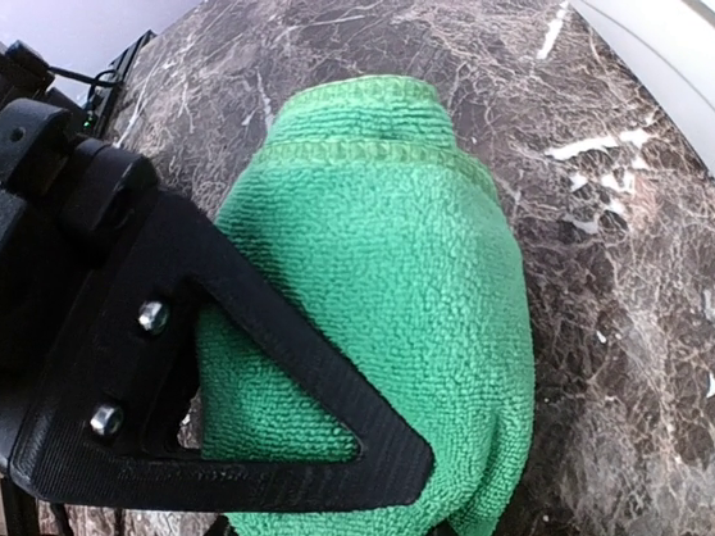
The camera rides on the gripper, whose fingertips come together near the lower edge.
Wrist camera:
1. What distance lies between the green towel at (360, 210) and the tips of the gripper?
about 72 mm
